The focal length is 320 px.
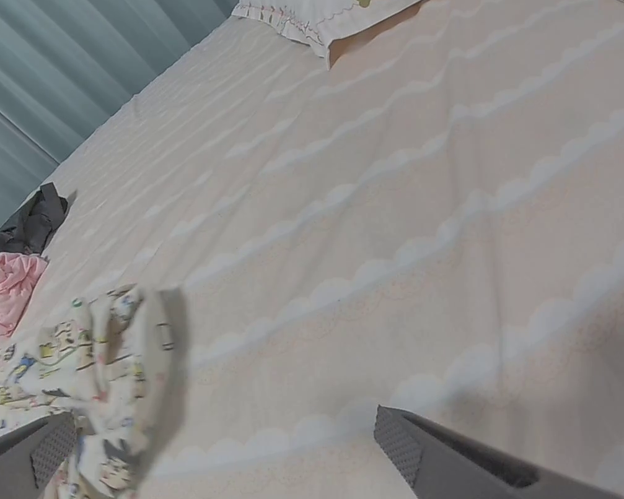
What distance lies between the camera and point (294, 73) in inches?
16.56

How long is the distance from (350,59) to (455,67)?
0.465 ft

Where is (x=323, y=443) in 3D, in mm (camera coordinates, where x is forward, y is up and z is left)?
(155, -100, -11)

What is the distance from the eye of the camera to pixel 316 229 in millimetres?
243

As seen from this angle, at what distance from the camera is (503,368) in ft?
0.470

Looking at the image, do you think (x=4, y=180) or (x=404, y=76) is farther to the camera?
(x=4, y=180)

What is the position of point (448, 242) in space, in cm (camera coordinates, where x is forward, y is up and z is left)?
(19.2, 0.4, -8.1)

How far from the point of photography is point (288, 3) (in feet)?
1.481

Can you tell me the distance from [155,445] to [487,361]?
0.701 ft

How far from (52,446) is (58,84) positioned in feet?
5.676

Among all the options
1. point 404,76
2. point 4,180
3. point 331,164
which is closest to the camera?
point 331,164

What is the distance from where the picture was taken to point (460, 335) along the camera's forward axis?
0.160 metres

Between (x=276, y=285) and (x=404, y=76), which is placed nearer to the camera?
(x=276, y=285)

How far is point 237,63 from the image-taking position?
1.891 ft

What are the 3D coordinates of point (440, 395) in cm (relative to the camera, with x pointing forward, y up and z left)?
(14.8, -6.8, -6.5)

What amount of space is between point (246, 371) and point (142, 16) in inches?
61.36

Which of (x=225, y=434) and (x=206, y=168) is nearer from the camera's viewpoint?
(x=225, y=434)

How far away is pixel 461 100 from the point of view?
253 millimetres

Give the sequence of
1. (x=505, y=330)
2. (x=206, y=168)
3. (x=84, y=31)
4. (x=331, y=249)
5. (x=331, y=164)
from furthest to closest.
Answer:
(x=84, y=31)
(x=206, y=168)
(x=331, y=164)
(x=331, y=249)
(x=505, y=330)

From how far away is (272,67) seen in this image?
469 millimetres

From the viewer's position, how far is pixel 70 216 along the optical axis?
0.577 m

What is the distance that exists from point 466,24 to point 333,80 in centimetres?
16.8

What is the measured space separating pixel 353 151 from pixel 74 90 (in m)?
1.584
